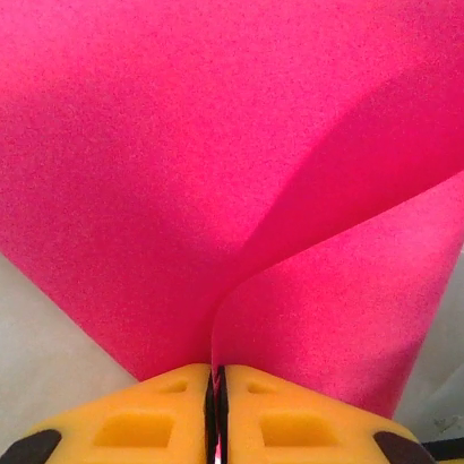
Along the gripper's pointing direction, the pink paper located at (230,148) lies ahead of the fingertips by 0.4 inches.
